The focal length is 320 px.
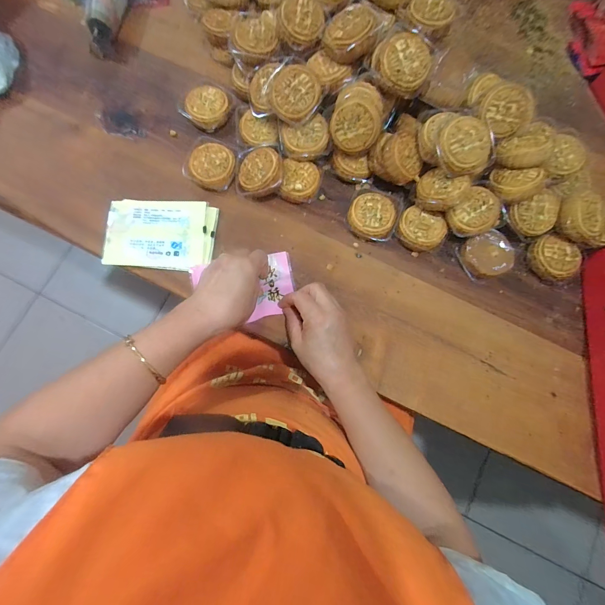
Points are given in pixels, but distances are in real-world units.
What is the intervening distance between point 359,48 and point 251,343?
1.479 feet

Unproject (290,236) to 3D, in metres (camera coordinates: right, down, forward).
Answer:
(-0.019, -0.100, 0.475)

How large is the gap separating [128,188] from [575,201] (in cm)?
64.1

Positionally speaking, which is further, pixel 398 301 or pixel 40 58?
pixel 40 58

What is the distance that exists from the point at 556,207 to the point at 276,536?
1.711 ft

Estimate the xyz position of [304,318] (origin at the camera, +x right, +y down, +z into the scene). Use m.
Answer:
(0.003, 0.019, 0.390)

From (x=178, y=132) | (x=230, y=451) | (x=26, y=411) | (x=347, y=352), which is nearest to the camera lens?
(x=230, y=451)

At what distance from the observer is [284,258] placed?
0.462 meters

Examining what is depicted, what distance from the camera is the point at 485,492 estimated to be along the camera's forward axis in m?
0.986

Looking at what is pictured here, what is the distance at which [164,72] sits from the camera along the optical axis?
52.3 cm

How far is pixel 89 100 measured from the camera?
0.508 meters

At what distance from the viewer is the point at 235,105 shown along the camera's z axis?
491mm

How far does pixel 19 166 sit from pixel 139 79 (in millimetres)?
231

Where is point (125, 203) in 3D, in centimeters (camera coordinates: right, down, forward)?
(-26.4, -14.7, 46.9)

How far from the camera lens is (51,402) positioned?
27.9 cm

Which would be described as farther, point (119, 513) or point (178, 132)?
point (178, 132)

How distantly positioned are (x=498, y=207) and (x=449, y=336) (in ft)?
0.615

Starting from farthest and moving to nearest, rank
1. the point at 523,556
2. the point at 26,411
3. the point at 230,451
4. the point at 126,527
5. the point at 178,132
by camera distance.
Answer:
the point at 523,556 > the point at 178,132 > the point at 26,411 > the point at 230,451 > the point at 126,527

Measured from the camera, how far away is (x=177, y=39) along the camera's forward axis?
55.2cm

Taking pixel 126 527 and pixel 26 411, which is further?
pixel 26 411

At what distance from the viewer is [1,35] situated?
20.01 inches

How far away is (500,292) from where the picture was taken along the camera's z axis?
46.8cm

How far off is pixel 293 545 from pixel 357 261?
37.1 cm
